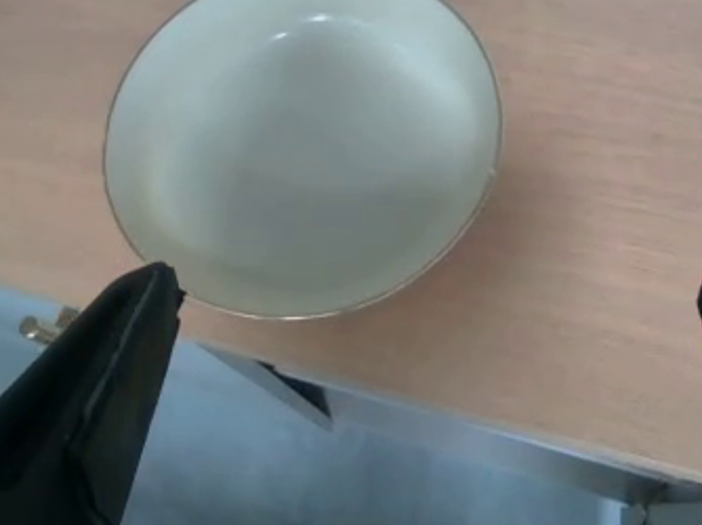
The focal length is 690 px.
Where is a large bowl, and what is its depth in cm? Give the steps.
Location: (234, 120)
Edges: (108, 140), (499, 140)
Apparent size = 499 − 108 = 391 px
Physical size ≈ 13.4 cm
Distance = focal length × physical size / apparent size = 690 × 13.4 / 391 = 23.6 cm
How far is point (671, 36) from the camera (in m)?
0.248
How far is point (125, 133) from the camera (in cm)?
23.9
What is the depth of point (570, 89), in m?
0.247
